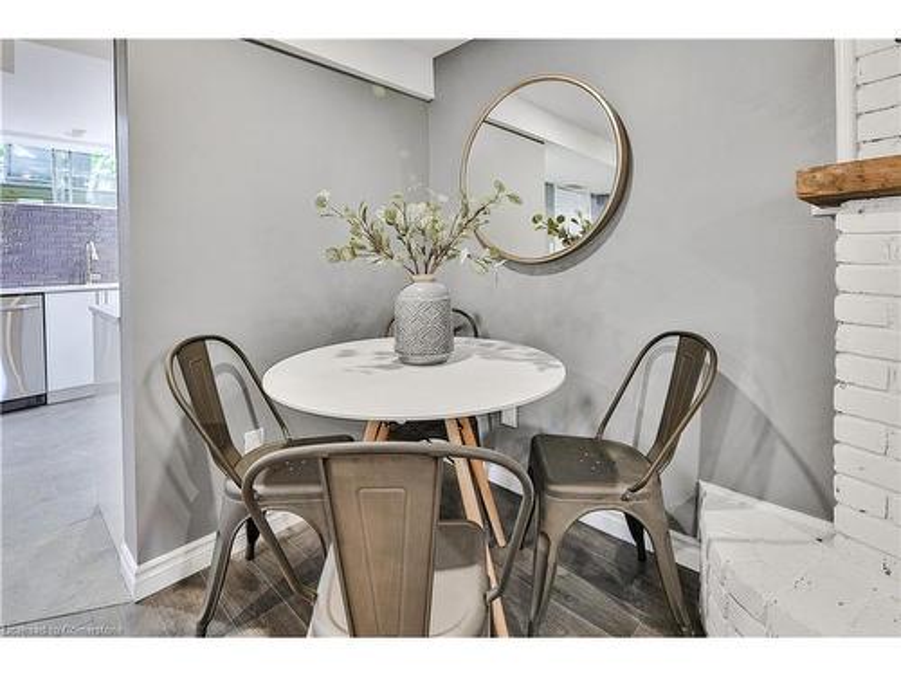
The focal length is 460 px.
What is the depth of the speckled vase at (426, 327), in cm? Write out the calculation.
Opposite edges: (422, 278), (422, 365)
True span ~ 31.1 cm
Span in pixels = 365 - 278 = 87 px
Distance = focal length * true span / span in pixels = 460 * 31.1 / 87 = 164.4 cm
